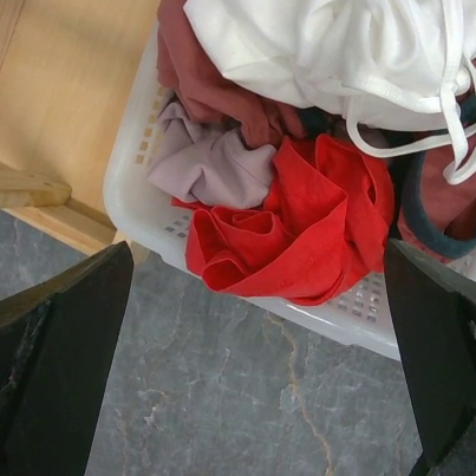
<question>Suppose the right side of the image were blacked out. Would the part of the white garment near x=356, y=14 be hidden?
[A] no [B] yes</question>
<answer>B</answer>
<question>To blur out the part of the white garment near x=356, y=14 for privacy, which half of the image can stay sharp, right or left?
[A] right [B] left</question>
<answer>B</answer>
